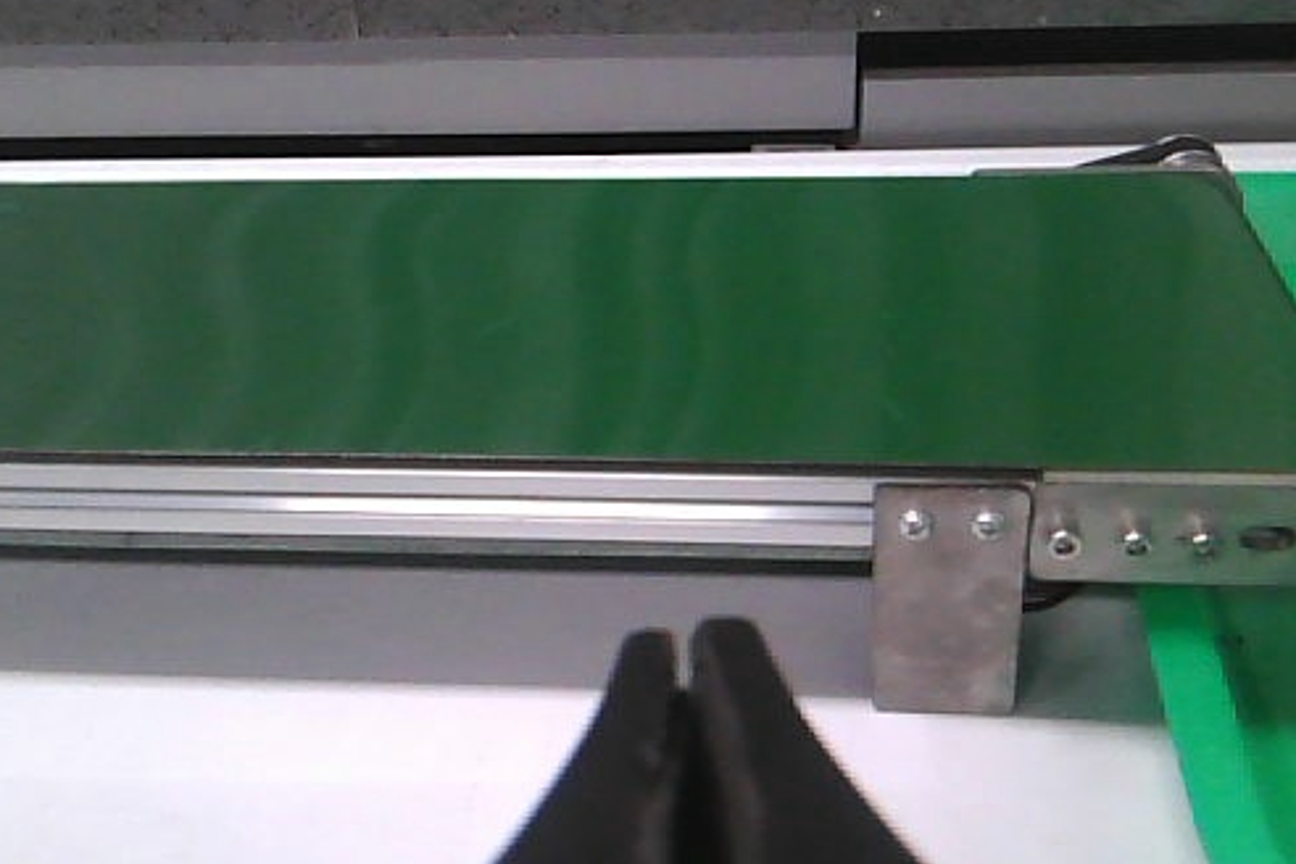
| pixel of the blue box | no blue box visible |
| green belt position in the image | (533, 312) |
